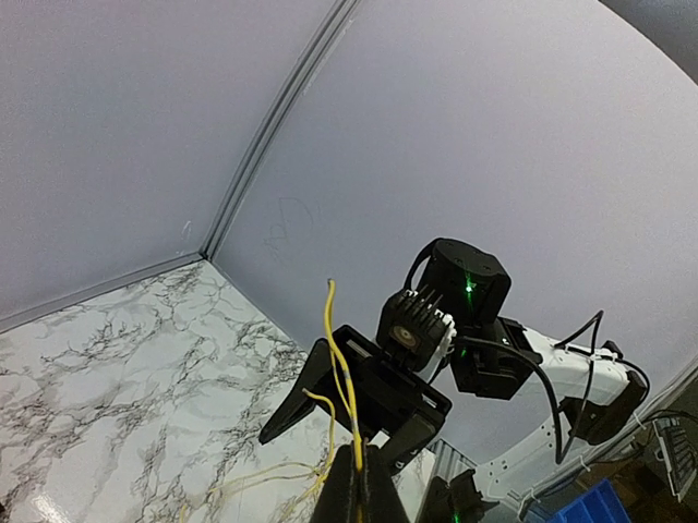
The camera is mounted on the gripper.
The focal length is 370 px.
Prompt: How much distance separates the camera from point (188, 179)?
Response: 64.9 cm

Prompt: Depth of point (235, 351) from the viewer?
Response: 67.0 cm

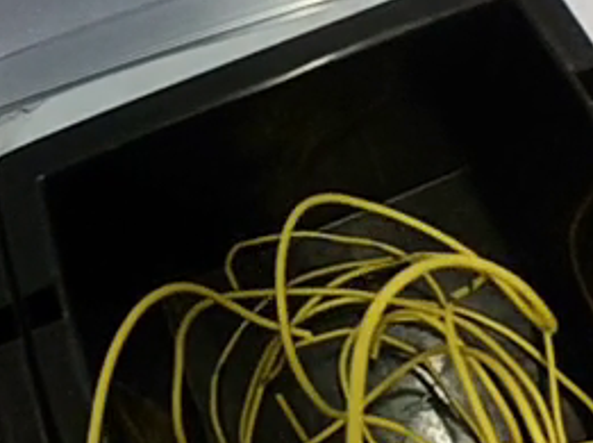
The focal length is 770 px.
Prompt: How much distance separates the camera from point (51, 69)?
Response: 25.5 cm

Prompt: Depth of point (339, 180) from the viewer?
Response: 18.9 cm

